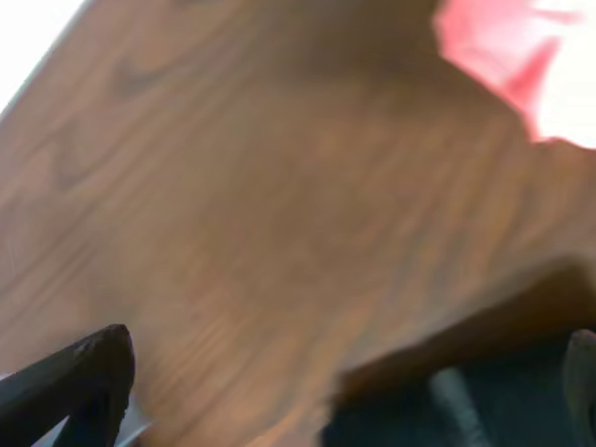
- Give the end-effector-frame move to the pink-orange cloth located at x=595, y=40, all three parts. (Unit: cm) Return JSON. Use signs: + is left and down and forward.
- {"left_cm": -10.6, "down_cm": -5.8, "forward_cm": 12.8}
